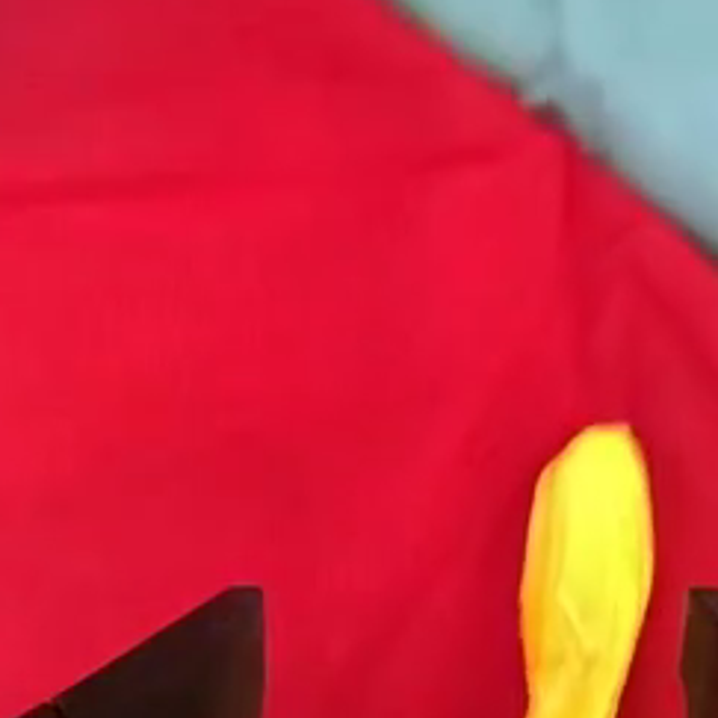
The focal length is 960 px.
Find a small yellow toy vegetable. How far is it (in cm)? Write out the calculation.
Position in the image: (574, 654)
Edge pixels: (521, 652), (629, 664)
Apparent size = sqrt((629 - 521)^2 + (664 - 652)^2) = 109 px
Real size ≈ 1.5 cm
Distance = focal length * real size / apparent size = 960 * 1.5 / 109 = 13.2 cm
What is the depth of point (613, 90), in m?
0.16
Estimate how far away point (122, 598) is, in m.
0.14
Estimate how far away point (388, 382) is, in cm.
15.2
